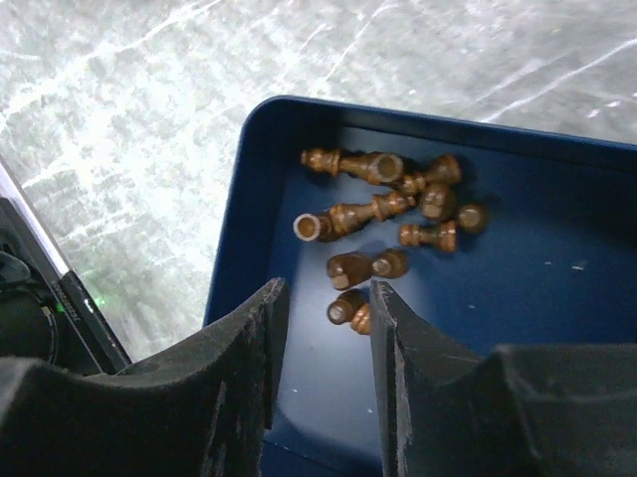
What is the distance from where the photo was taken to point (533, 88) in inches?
7.84

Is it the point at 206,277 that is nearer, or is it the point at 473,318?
the point at 473,318

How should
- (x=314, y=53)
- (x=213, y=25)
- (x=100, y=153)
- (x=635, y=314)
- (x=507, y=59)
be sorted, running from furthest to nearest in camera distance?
(x=100, y=153), (x=213, y=25), (x=314, y=53), (x=507, y=59), (x=635, y=314)

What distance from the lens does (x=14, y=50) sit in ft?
1.065

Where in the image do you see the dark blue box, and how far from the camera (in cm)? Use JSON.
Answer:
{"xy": [612, 268], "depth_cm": 18.6}

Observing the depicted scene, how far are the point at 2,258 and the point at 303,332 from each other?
0.218 metres

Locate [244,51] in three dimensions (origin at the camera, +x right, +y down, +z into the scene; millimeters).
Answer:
(-43, -110, 256)

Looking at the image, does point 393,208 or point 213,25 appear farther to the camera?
point 213,25

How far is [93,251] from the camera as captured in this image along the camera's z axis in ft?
0.983

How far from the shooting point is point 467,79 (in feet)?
0.690

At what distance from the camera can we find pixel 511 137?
6.29 inches

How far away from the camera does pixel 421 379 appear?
0.060 meters

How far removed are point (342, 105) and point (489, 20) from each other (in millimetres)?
98

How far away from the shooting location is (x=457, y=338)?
0.695ft

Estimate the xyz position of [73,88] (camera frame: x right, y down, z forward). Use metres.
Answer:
(-0.168, -0.103, 0.304)

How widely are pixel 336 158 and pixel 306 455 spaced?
6.48 inches

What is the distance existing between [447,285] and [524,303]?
37mm

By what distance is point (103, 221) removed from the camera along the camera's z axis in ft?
0.972
